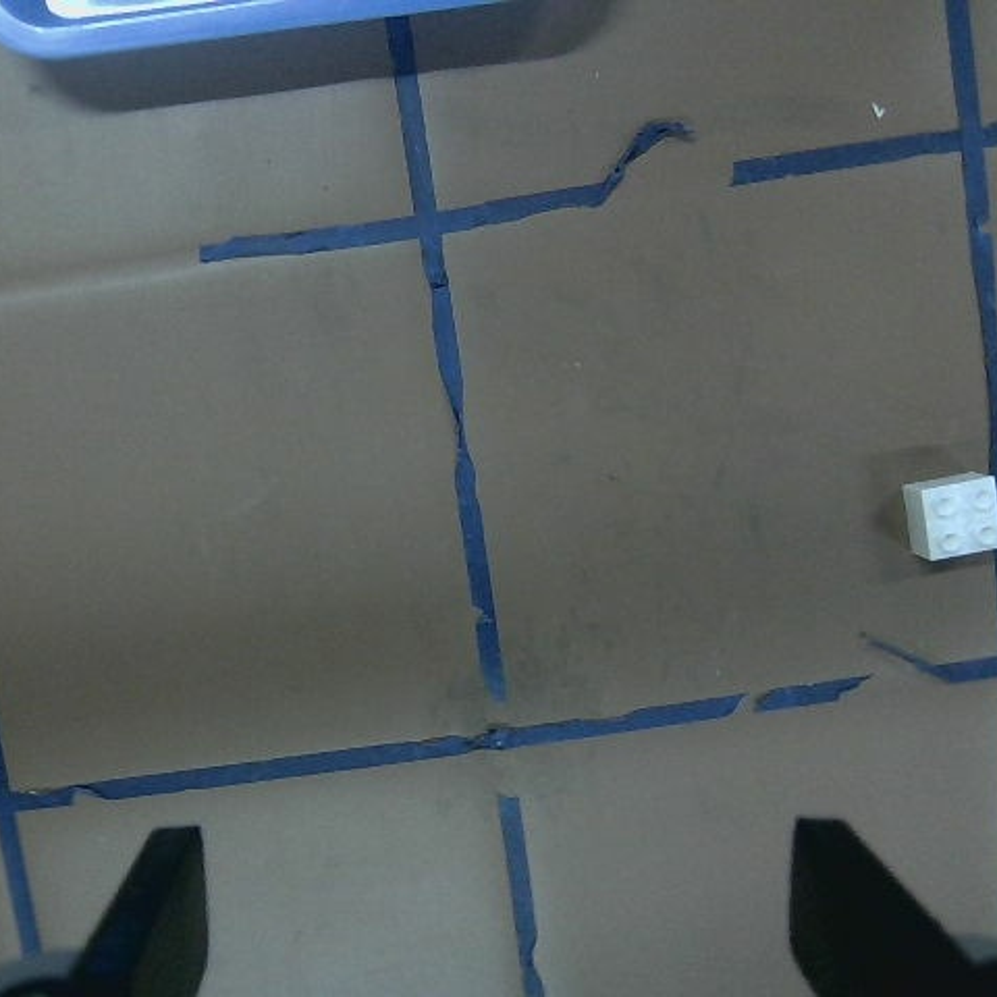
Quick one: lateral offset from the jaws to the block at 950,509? Relative to the jaws, the side-to-side position of the block at 950,509 is 0.214 m right.
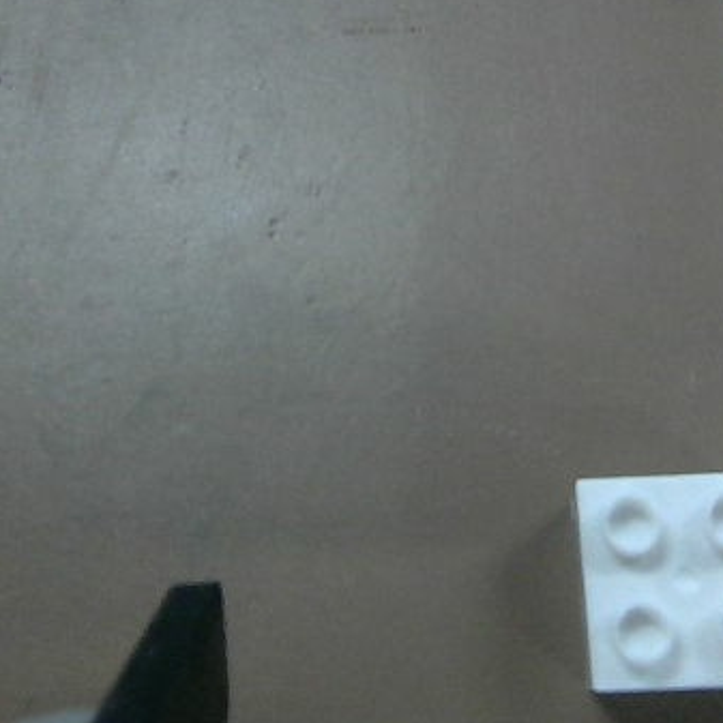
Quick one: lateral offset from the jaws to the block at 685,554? Relative to the jaws, the side-to-side position of the block at 685,554 is 0.025 m right.
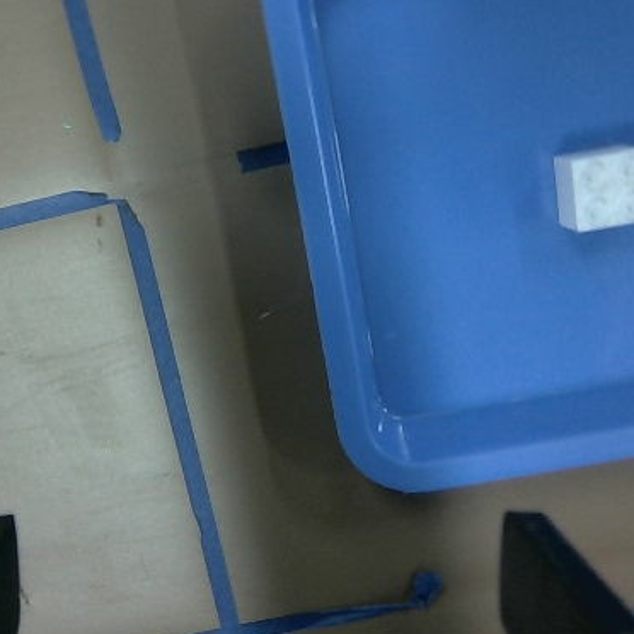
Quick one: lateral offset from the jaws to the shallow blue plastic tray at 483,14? Relative to the jaws, the side-to-side position of the shallow blue plastic tray at 483,14 is 0.112 m right.
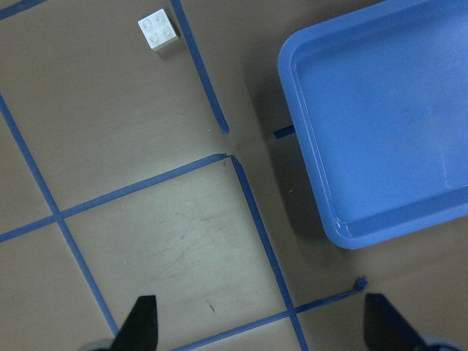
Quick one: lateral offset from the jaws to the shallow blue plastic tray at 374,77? Relative to the jaws, the side-to-side position of the shallow blue plastic tray at 374,77 is 0.152 m right.
